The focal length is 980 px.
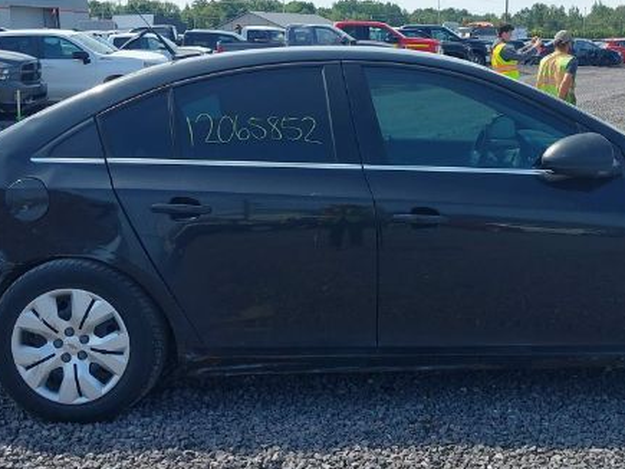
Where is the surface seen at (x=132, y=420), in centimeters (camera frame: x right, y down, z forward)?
(-79, 83, 448)

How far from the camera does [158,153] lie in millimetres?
4496

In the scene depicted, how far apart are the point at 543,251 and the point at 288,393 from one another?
1.42 m

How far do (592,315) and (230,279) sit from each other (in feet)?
5.34

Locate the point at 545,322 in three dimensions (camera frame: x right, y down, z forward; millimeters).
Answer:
(1048, 399, 4354)

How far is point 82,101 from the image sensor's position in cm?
462

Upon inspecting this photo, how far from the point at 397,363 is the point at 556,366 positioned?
74 centimetres

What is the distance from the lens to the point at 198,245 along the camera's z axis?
4362mm

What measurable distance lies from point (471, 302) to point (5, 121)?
15.8 metres

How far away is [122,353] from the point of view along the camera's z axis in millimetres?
4415

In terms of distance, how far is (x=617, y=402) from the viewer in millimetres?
4462

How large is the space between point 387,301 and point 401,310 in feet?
0.25

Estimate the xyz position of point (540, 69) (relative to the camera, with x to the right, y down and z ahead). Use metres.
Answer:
(2.51, -1.81, 10.61)

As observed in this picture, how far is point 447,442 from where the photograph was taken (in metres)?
4.11

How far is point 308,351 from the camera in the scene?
444 cm

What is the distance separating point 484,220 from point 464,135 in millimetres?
438

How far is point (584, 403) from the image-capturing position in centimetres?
447

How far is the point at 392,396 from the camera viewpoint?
466cm
